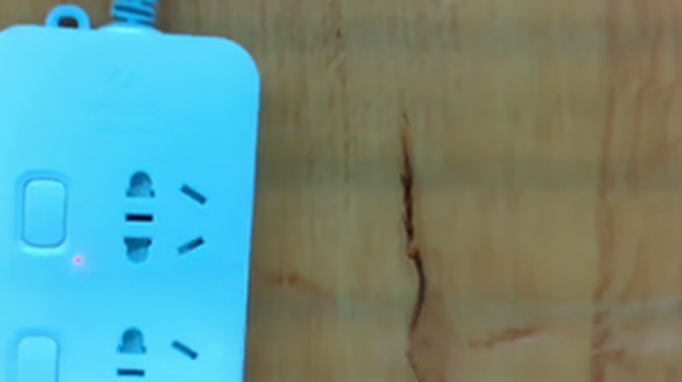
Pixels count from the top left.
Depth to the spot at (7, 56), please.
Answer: 10.0 inches
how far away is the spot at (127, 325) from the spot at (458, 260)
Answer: 4.1 inches
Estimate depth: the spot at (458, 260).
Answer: 12.1 inches
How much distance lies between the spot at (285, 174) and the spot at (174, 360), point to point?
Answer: 2.6 inches
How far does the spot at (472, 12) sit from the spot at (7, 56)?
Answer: 5.3 inches
